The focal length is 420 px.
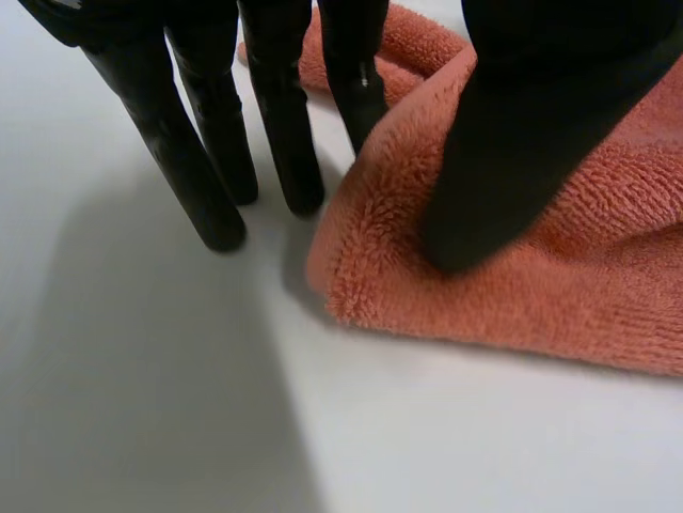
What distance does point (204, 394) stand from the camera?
171mm

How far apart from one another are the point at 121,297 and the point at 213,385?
5.9cm

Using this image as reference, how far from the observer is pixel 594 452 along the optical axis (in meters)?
0.170

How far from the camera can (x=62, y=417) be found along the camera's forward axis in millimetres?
165

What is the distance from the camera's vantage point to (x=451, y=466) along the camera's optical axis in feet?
0.539

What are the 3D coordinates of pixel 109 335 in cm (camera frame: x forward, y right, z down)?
(17.9, -10.1, 3.2)

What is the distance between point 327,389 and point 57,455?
0.106 m

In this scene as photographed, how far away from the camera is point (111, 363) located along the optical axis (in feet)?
0.573

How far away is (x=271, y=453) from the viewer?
16.4 cm

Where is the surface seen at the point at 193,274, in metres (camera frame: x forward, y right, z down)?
(0.193, -0.069, 0.007)

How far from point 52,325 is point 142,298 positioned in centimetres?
3.8

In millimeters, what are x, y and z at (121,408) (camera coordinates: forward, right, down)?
(167, -89, 60)

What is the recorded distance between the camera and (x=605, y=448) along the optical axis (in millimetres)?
171

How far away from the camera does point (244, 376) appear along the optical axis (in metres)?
0.175

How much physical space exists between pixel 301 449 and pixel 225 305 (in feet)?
0.227

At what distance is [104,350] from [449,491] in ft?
0.500

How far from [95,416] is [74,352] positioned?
0.029 metres

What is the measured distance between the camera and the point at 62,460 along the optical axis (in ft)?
0.520
